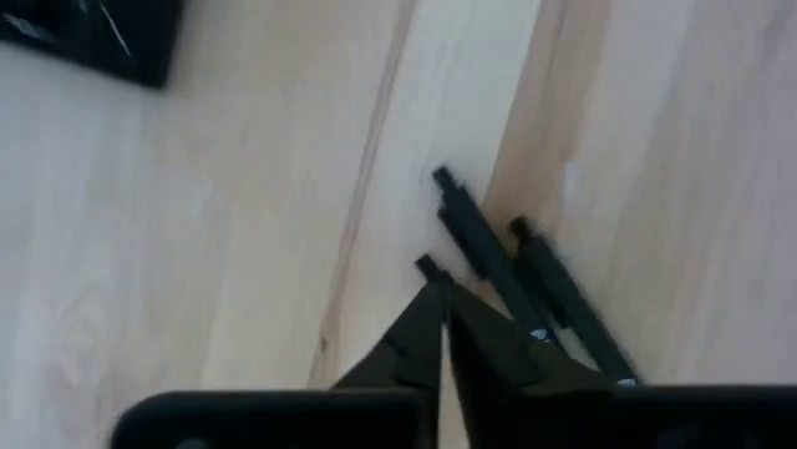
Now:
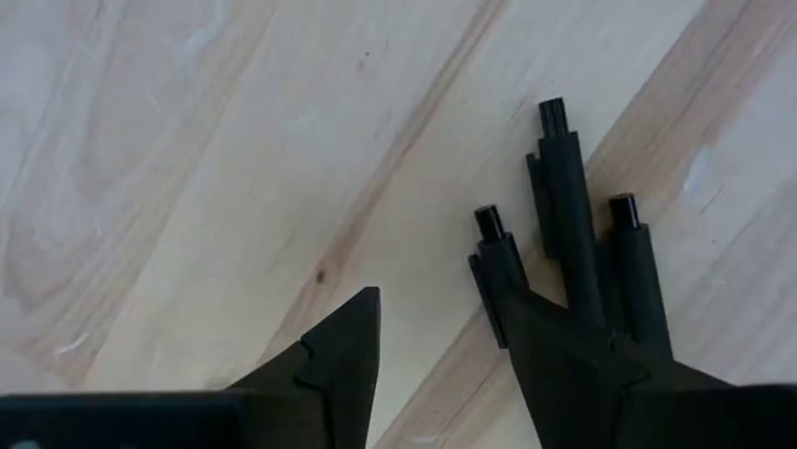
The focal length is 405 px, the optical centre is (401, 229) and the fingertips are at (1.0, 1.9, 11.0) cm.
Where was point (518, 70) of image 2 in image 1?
[412, 153]
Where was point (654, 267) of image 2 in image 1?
[562, 268]
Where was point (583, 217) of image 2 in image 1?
[492, 245]
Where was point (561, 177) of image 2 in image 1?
[463, 217]
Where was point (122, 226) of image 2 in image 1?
[180, 332]
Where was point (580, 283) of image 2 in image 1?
[508, 293]
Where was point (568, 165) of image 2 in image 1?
[467, 212]
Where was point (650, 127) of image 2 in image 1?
[522, 158]
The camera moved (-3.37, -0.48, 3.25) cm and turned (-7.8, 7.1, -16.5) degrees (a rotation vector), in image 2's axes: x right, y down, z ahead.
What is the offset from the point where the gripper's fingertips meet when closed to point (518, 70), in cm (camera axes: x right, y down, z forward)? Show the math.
Same point in image 1: (412, 153)
Lens distortion: small
Corrected for the turn = (412, 153) rotated by (7.8, -7.1, 16.5) degrees = (392, 94)
Parallax in x = 392 - 518 = -126 px
Pixels from centre = 392 - 401 = -9 px
Depth = (focal length * move right - pixels from centre * move ahead) / parallax = (405 * (-3.37) - (-9) * 3.25) / (-126) = (-1364.85 - (-29.25)) / (-126) = -1335.6 / (-126) = 10.6 cm
Right of the camera = (x - centre x) * depth / focal length = (518 - 401) * 10.6 / 405 = 3.1 cm
Down from the camera = (y - centre y) * depth / focal length = (70 - 229) * 10.6 / 405 = -4.2 cm
Offset = (right, down, depth) - fingertips = (3.1, -4.2, 10.6) - (1.0, 1.9, 11.0) = (2.1, -6.1, -0.4) cm
Would closing now pinch that exact spot? no
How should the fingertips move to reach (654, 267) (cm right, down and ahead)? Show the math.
Same point in image 1: (562, 268)
Lens distortion: small
Corrected for the turn = (562, 268) rotated by (7.8, -7.1, 16.5) degrees = (497, 248)
Parallax in x = 497 - 654 = -157 px
Pixels from centre = 497 - 401 = 96 px
Depth = (focal length * move right - pixels from centre * move ahead) / parallax = (405 * (-3.37) - 96 * 3.25) / (-157) = (-1364.85 - 312) / (-157) = -1676.85 / (-157) = 10.7 cm
Right of the camera = (x - centre x) * depth / focal length = (654 - 401) * 10.7 / 405 = 6.7 cm
Down from the camera = (y - centre y) * depth / focal length = (267 - 229) * 10.7 / 405 = 1.0 cm
Offset = (right, down, depth) - fingertips = (6.7, 1.0, 10.7) - (1.0, 1.9, 11.0) = (5.7, -0.9, -0.3) cm
Would closing now pinch that exact spot? no
